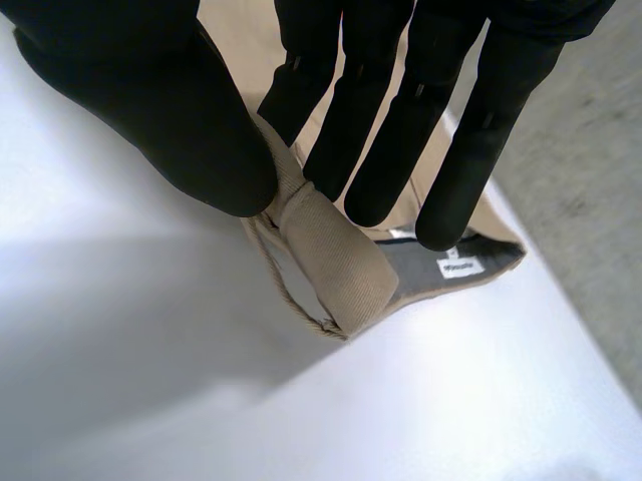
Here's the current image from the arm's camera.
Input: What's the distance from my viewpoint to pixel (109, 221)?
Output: 16.8 cm, roughly.
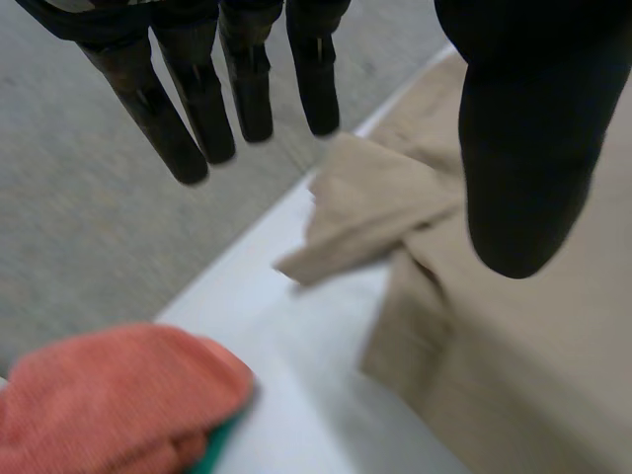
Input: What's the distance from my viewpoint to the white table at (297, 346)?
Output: 36.1 cm, roughly.
